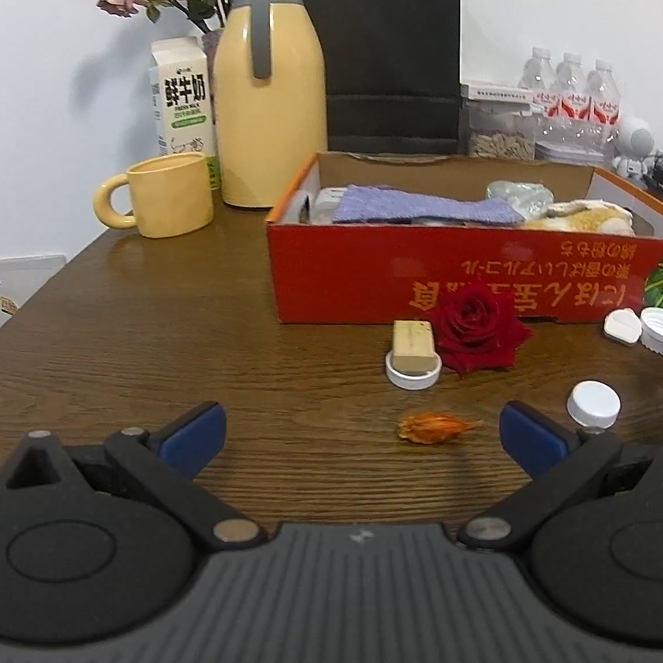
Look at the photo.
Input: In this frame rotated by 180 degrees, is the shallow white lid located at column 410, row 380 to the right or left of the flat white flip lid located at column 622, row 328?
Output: Right
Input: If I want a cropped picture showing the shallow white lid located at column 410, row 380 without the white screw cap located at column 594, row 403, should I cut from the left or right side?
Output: Right
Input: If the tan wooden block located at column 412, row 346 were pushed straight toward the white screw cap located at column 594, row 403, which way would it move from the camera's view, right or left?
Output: Right
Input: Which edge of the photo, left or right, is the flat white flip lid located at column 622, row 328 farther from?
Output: Left
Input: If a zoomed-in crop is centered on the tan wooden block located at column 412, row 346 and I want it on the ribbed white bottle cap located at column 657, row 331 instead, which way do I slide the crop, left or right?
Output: Right
